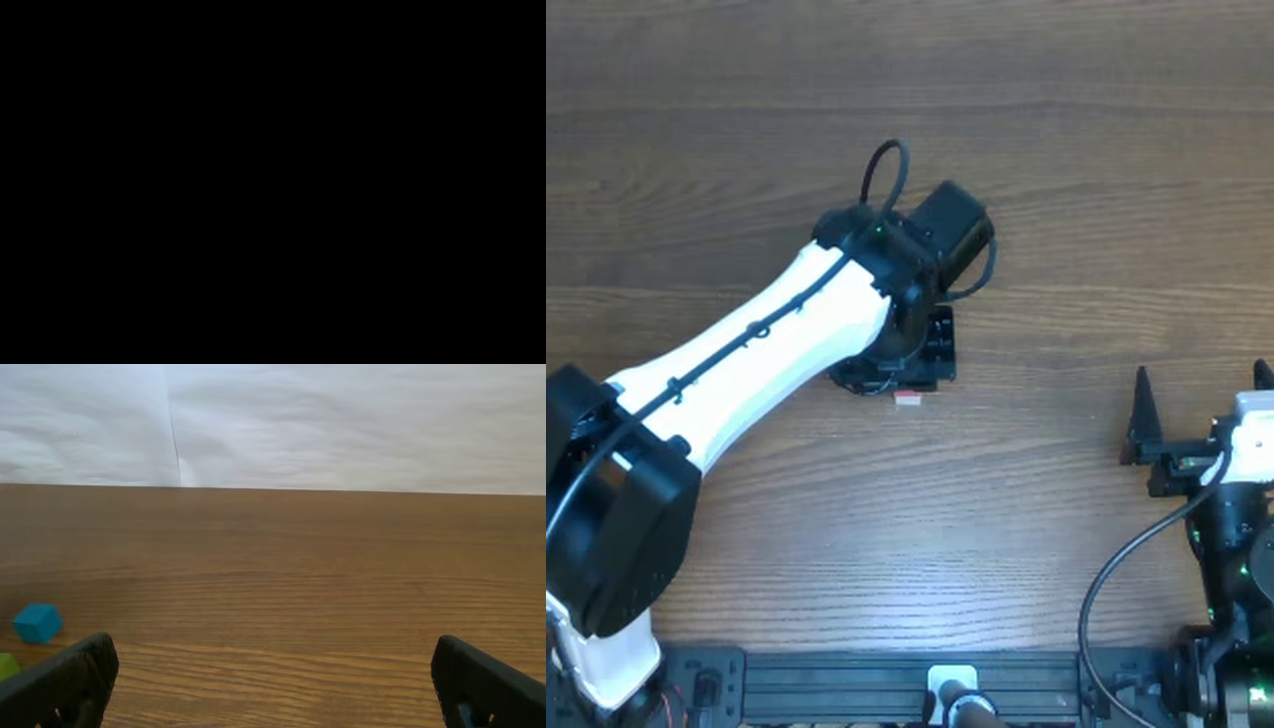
the blue cube seen at column 36, row 621 L/R of the gripper = left
the blue cube seen at column 36, row 621 approach depth from the gripper tips (inches) = 6.5
